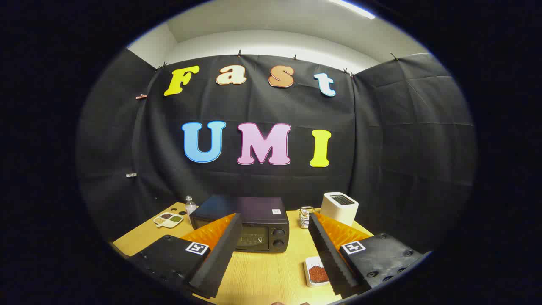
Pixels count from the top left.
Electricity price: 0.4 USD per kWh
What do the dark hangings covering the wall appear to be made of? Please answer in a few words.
Black fabric
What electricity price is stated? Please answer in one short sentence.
The stated electricity price is 0.4 USD per kWh.
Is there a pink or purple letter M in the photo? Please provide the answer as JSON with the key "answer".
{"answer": "yes"}
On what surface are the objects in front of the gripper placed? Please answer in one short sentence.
The objects are placed on a light wooden table.
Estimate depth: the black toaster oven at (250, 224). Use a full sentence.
Seen from the camera, the black toaster oven at (250, 224) lies at a depth of 369 mm.
